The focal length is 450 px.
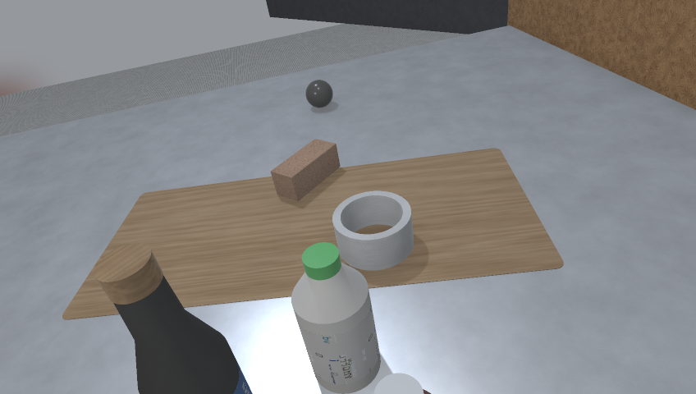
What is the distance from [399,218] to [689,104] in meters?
0.54

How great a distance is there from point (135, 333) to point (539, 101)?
78.0cm

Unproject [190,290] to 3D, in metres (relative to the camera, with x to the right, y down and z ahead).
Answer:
(-0.193, 0.115, 0.550)

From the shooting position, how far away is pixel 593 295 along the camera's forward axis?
0.46m

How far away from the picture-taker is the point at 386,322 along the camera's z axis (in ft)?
1.54

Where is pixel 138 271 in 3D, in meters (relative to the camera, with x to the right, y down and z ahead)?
(-0.109, 0.039, 0.234)

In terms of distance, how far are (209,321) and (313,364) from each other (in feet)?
0.53

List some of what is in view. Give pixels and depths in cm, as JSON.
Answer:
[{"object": "ball", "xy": [319, 93], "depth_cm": 90.6}, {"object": "bottle", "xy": [336, 321], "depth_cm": 35.5}, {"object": "box", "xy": [305, 169], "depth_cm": 66.8}]

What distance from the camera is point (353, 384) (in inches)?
15.91

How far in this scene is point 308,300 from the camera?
0.36 metres

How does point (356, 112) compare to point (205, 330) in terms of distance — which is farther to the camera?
point (356, 112)

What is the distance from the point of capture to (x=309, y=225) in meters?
0.62

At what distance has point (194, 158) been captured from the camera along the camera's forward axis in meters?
0.84

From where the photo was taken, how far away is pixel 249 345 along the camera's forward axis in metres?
0.47

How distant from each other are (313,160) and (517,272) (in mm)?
330

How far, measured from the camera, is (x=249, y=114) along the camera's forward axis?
972mm

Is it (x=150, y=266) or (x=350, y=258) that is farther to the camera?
(x=350, y=258)

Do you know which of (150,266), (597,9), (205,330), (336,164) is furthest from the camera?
(597,9)
